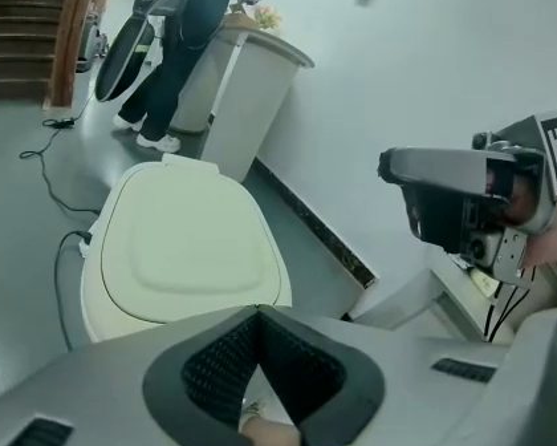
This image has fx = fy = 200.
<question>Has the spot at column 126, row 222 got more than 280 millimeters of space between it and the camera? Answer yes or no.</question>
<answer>No</answer>
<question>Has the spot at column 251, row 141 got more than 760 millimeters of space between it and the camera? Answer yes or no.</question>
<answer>Yes</answer>
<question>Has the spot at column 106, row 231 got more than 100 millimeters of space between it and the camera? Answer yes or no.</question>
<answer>Yes</answer>
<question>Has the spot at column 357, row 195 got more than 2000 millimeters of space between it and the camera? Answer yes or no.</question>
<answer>No</answer>
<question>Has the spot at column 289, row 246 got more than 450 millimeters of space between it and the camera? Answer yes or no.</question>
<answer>Yes</answer>
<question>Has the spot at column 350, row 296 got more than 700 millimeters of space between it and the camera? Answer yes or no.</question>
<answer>Yes</answer>
